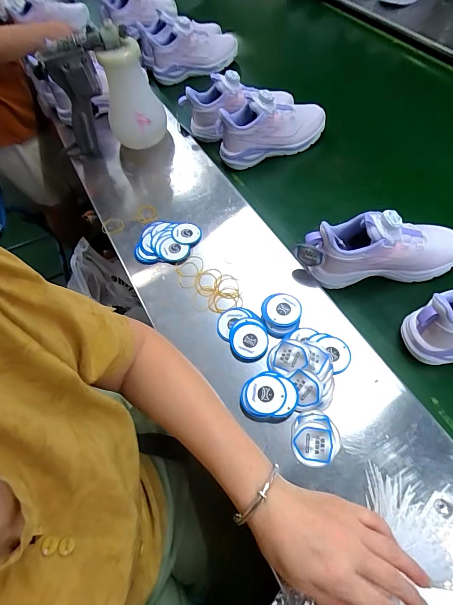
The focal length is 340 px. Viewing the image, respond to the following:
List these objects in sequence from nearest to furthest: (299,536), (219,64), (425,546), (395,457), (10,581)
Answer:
(10,581), (299,536), (425,546), (395,457), (219,64)

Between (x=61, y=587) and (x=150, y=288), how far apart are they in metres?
0.36

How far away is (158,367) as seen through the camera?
36.0 centimetres

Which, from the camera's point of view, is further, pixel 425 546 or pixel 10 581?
pixel 425 546

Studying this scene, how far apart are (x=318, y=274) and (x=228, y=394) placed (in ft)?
0.73

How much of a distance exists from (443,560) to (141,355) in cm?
35.1

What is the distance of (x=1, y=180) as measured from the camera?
0.99 m

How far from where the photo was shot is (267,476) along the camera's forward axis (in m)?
0.32

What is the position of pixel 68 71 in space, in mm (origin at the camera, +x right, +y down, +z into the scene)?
(-255, -373, 556)

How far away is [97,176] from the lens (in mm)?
672

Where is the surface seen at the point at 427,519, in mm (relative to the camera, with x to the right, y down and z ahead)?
(204, 220, 349)

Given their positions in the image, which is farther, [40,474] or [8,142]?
[8,142]

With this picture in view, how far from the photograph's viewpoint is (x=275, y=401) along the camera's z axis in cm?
41.1

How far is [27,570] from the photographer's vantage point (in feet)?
0.81

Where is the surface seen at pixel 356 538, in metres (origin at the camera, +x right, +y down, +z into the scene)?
(0.111, 0.202, 0.295)

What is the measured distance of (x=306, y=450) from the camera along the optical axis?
1.291 feet

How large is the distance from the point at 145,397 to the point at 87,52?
21.65 inches

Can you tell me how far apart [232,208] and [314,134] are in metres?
0.24

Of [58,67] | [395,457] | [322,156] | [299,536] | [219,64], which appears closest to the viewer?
[299,536]

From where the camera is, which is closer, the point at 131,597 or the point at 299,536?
the point at 299,536

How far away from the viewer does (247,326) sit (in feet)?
1.54

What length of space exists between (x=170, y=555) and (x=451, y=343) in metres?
0.44

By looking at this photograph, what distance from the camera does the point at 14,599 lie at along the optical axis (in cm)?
23.2
